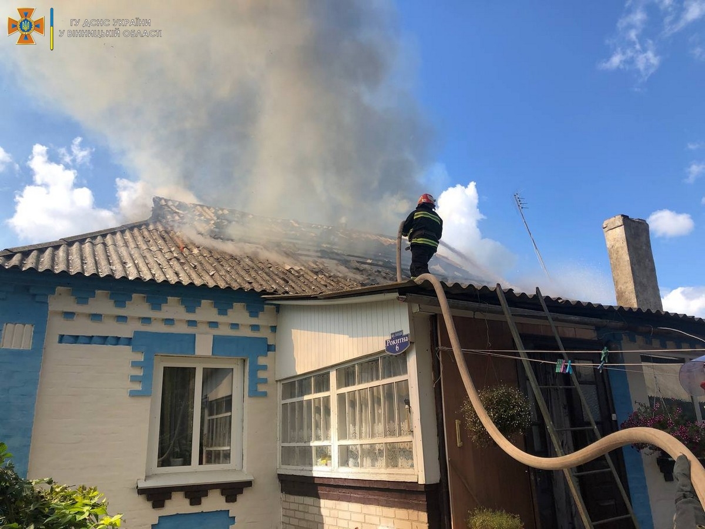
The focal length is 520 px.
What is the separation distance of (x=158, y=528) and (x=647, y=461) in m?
6.53

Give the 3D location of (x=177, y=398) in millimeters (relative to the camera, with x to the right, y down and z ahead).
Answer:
(-2625, 2007, 7836)

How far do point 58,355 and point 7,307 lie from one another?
886mm

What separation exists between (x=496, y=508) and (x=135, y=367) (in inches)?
200

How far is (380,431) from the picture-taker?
230 inches

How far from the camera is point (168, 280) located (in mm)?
7602

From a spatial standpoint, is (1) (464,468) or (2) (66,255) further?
(2) (66,255)

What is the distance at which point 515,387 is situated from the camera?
594 cm

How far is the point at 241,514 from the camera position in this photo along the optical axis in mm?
7512

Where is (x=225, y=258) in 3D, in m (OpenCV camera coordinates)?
(-2.35, -0.10, 9.62)

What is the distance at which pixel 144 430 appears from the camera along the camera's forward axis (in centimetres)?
726

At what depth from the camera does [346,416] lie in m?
6.49

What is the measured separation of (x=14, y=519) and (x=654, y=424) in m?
6.72

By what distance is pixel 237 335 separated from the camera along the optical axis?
8219 mm

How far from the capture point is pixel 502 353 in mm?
6035

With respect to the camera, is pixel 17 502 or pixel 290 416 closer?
pixel 17 502

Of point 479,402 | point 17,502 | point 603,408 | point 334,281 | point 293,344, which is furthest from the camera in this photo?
point 334,281

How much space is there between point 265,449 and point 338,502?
6.35 feet

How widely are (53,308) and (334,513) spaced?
4595 millimetres

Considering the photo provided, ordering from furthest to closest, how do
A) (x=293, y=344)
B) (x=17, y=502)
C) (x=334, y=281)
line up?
(x=334, y=281)
(x=293, y=344)
(x=17, y=502)

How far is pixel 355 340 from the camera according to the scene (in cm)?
635

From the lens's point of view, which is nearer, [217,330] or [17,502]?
[17,502]

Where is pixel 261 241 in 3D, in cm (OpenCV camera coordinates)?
(-194, -48, 1108)
